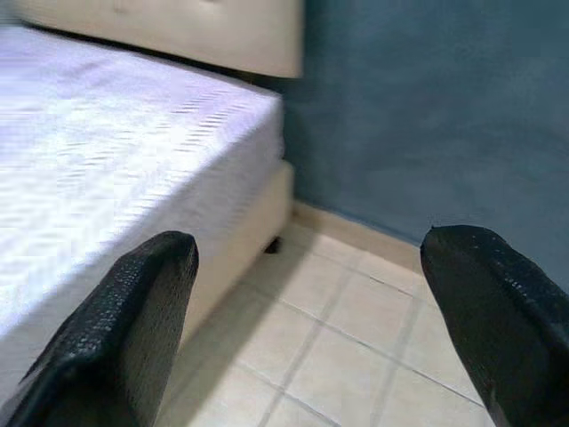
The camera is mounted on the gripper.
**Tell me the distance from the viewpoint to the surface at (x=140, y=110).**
Approximately 70.1cm.

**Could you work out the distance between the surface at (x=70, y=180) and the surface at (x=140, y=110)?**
Approximately 21.4cm.

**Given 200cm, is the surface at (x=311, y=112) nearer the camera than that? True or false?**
True.

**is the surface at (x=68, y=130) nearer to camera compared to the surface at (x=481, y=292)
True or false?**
False.

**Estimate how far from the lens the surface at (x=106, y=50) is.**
Approximately 91.4cm.

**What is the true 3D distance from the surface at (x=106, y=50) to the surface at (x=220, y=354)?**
Approximately 80.3cm.

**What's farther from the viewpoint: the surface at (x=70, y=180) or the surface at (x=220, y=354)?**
The surface at (x=220, y=354).

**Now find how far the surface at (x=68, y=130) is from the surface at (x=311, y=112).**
Approximately 50.3cm.

